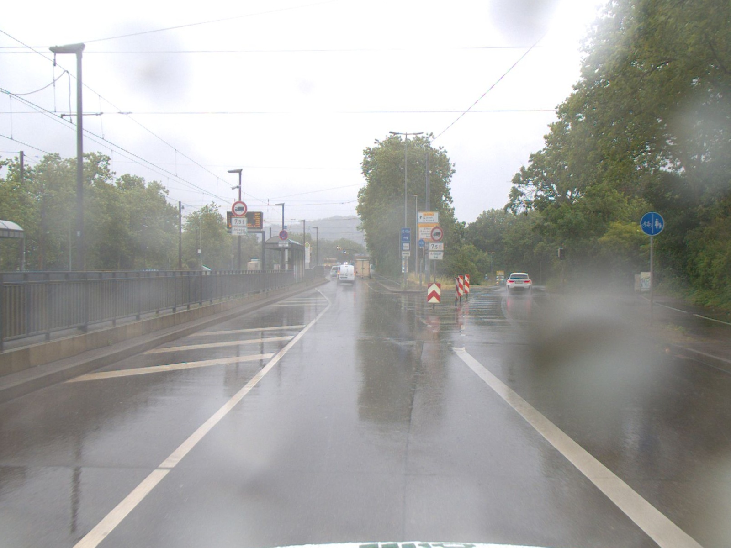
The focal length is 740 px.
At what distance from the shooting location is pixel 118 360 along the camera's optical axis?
12.0 metres

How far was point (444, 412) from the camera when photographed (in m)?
29.0

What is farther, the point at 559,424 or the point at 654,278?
the point at 654,278

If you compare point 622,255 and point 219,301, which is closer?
point 219,301

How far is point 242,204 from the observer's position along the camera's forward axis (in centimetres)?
2840

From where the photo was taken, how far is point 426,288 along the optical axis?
29.4 metres

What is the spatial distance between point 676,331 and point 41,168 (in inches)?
2578

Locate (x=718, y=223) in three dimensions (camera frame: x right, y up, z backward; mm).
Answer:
(15744, 2172, -32626)

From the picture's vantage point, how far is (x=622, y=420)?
308 inches

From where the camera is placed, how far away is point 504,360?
94.6ft

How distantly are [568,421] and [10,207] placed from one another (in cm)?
6404

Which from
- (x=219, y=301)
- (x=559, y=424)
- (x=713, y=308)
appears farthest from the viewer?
(x=713, y=308)

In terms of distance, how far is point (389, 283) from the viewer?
1158 inches

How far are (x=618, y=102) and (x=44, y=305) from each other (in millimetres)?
21125

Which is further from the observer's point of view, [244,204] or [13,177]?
[13,177]

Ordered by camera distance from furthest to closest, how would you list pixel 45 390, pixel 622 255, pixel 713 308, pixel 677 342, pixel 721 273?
pixel 622 255
pixel 721 273
pixel 713 308
pixel 677 342
pixel 45 390

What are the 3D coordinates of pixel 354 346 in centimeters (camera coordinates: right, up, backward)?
(-42, -274, -2923)

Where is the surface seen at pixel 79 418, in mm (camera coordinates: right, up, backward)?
(-4652, -2236, -12090)

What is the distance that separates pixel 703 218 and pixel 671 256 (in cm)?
841

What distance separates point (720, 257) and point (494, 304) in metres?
9.35

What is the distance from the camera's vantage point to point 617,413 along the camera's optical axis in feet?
26.7

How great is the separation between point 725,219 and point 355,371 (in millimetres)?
16867

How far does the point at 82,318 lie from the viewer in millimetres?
12126
